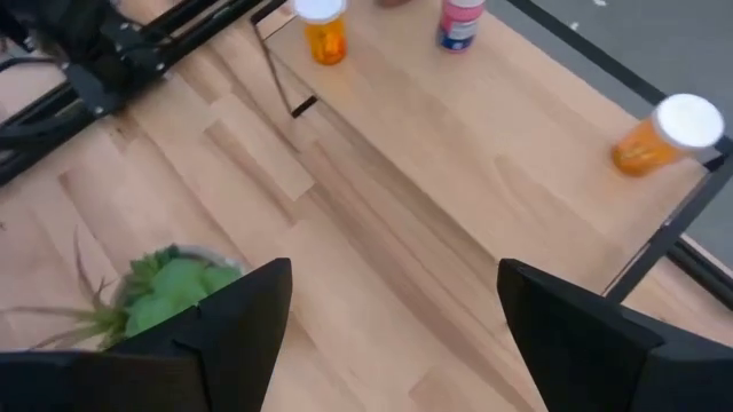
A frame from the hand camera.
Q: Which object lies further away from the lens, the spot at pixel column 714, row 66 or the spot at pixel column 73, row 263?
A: the spot at pixel column 714, row 66
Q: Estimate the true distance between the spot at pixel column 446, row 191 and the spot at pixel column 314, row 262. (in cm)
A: approximately 21.1 centimetres
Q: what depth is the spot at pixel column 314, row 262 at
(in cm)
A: approximately 47.3 centimetres
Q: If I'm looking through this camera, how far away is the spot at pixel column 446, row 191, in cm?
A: approximately 33.7 centimetres
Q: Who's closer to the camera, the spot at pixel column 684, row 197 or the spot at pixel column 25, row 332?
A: the spot at pixel column 684, row 197
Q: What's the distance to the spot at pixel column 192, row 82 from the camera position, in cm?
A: approximately 56.8 centimetres
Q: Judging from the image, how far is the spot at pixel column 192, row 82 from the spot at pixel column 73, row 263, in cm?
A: approximately 30.3 centimetres
